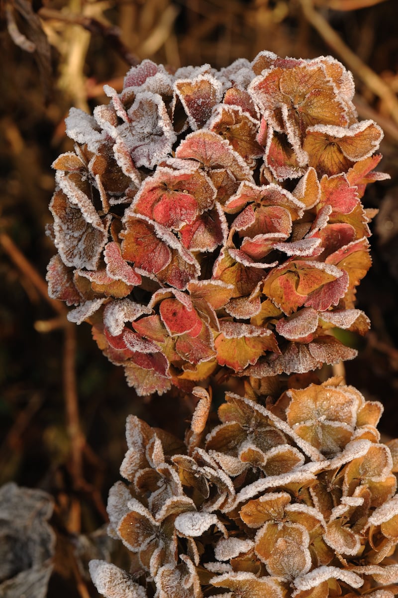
### how far away is pixel (x=193, y=147) from the brown branch at (x=73, y=404)
about 21.7 centimetres

### Which is closer to the camera if you compare pixel (x=359, y=145) and the brown branch at (x=73, y=404)?
pixel (x=359, y=145)

### What's the camera depth reading for pixel (x=113, y=195)?
about 28.8 centimetres

### Camera-to-pixel (x=193, y=147) range?
about 27.9 centimetres

### How far into the scene is pixel (x=234, y=214), counting from the camera?
about 29.1 centimetres

